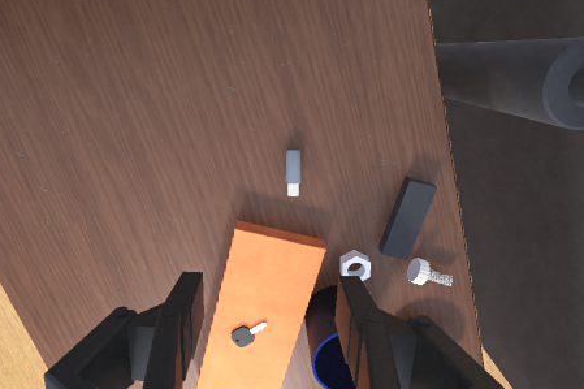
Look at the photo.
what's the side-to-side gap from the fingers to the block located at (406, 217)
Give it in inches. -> Right 6.0 in.
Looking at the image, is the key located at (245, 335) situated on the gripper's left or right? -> Left.
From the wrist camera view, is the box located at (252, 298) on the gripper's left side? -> Yes.
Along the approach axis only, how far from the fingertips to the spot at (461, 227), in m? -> Roughly 0.309 m.
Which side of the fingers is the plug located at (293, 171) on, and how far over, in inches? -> Right 1.0 in.
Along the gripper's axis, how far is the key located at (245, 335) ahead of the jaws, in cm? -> Roughly 28.0 cm.
